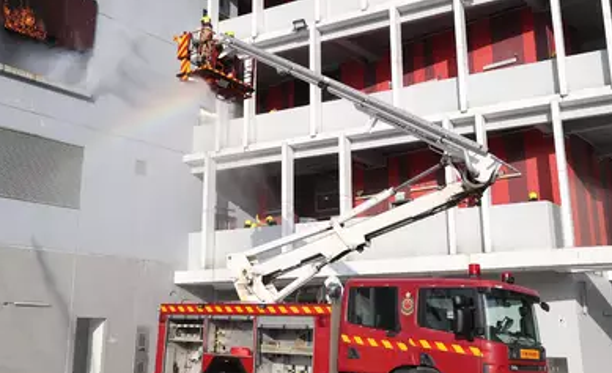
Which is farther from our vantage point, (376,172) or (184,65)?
(376,172)

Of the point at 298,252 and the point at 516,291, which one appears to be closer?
the point at 516,291

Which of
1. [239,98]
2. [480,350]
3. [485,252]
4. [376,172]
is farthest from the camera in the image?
[376,172]

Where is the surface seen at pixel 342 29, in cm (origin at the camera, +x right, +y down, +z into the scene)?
(122, -535, 2323)

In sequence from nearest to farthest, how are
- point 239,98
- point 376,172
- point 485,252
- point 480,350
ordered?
point 480,350 → point 239,98 → point 485,252 → point 376,172

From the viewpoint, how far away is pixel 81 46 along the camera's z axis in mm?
21432

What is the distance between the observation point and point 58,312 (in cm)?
1983

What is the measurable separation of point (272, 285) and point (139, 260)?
370 inches

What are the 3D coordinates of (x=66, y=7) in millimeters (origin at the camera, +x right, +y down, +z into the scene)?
(-7456, -5585, 21018)

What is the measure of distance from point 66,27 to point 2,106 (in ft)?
11.1

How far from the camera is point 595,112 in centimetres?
1877

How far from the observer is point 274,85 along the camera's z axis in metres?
27.8

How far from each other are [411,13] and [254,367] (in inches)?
544

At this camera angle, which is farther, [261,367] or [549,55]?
[549,55]

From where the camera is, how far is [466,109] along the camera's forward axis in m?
20.0

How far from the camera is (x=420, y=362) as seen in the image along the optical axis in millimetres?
10688

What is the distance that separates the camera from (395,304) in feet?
36.8

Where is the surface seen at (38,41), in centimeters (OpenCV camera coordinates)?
(-804, -434, 2028)

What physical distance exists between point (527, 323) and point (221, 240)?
13.9 m

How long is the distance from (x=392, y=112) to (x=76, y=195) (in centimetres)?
1178

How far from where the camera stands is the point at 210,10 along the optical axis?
83.8ft

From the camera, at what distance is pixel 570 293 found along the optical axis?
61.8 ft

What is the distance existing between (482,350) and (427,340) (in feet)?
2.81
